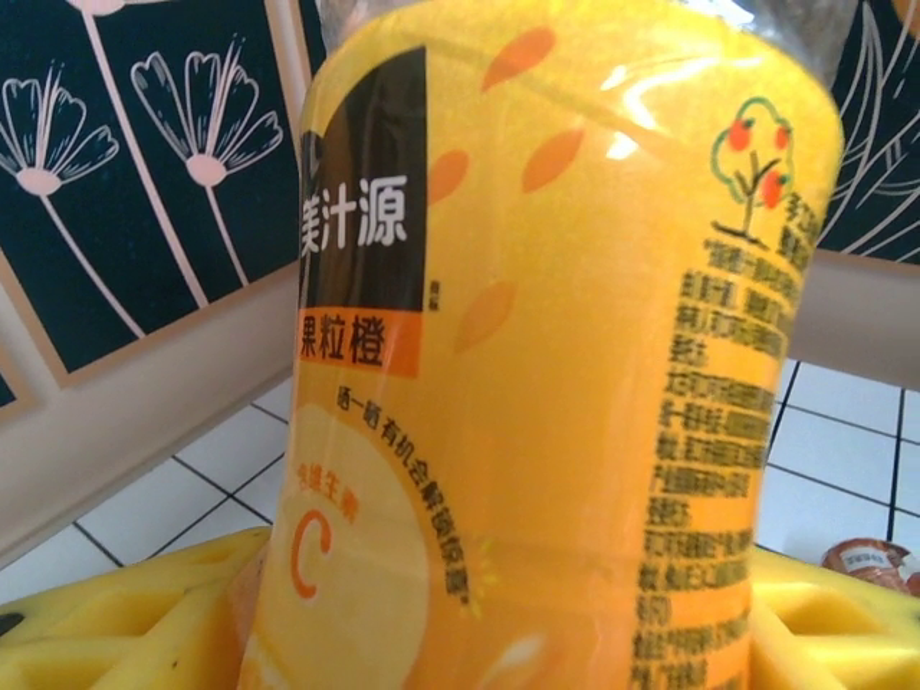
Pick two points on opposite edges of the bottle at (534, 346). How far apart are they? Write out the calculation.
Real size ≈ 5.7 cm
Edge pixels: (297, 320), (779, 374)
Size in pixels = sqrt((779 - 297)^2 + (374 - 320)^2) = 485 px
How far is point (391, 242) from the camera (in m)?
0.060
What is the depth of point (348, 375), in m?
0.063
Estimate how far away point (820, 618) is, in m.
0.071
